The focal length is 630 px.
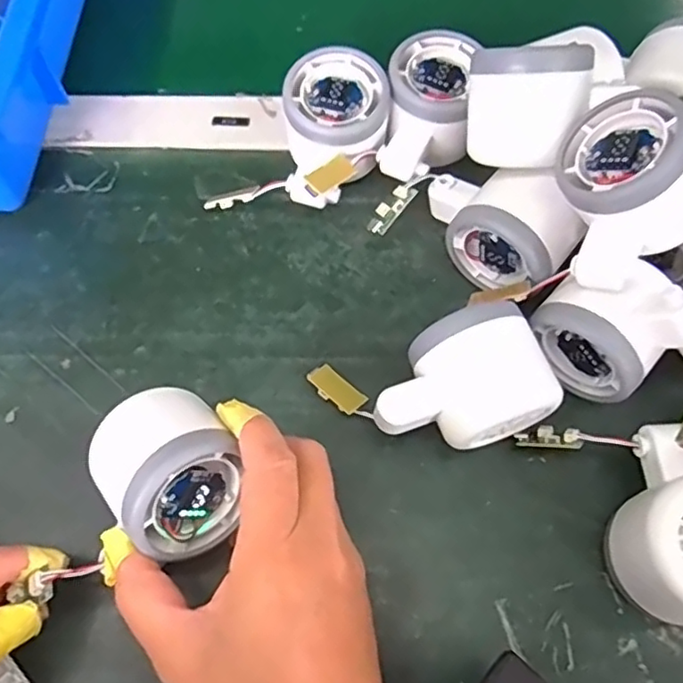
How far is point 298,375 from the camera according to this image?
338 mm

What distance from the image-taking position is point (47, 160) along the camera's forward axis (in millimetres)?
385

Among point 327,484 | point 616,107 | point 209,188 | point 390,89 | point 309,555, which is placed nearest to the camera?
point 309,555

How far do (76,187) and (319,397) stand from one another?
199mm

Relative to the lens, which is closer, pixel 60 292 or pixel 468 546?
pixel 468 546

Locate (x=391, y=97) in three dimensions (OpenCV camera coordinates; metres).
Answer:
(0.028, -0.134, 0.350)

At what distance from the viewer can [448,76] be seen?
1.159ft

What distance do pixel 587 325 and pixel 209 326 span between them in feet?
0.642

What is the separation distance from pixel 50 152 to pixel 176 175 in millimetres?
79

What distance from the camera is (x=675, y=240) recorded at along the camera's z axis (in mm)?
295

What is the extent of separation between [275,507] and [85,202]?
0.238m

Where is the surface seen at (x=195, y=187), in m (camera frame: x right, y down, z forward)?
(-0.088, -0.093, 0.383)

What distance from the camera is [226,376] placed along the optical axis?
0.338m

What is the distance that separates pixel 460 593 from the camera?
11.62 inches

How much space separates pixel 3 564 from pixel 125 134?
0.845ft

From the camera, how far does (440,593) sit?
0.295 m

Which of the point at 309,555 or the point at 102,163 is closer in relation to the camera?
the point at 309,555

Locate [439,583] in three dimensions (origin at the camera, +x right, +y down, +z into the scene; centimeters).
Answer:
(4.6, 11.3, 29.7)

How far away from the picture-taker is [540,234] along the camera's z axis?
0.311 m

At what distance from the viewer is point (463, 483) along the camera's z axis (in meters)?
0.316

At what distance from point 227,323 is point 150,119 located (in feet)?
0.490

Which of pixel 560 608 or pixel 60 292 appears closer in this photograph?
pixel 560 608

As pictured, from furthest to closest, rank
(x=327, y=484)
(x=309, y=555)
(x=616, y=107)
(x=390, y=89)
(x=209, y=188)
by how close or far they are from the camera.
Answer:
1. (x=209, y=188)
2. (x=390, y=89)
3. (x=616, y=107)
4. (x=327, y=484)
5. (x=309, y=555)
